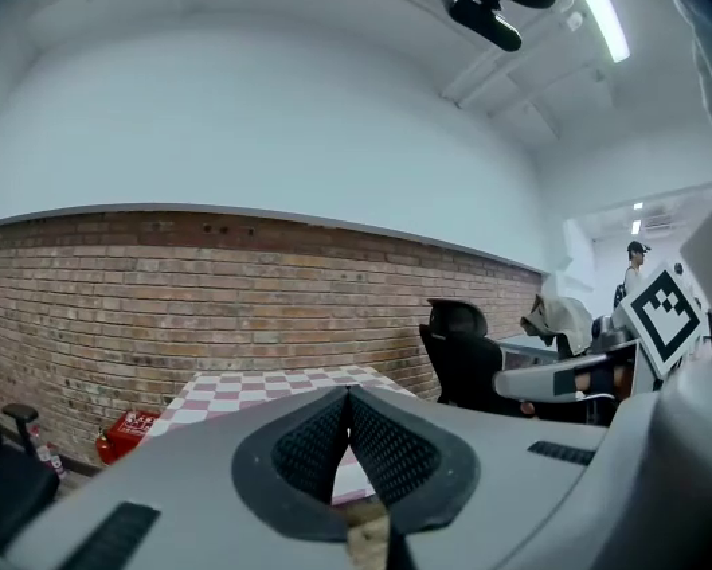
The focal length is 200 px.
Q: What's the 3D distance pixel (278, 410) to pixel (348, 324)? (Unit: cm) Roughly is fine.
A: Roughly 91 cm.
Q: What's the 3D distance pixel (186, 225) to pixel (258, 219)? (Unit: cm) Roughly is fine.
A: Roughly 32 cm.
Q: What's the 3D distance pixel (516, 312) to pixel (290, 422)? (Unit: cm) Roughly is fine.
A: Roughly 235 cm.
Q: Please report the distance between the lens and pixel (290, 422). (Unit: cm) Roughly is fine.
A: Somewhere near 6 cm.
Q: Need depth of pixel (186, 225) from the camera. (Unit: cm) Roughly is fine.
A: That's 69 cm.
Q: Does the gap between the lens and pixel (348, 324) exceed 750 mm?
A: Yes.
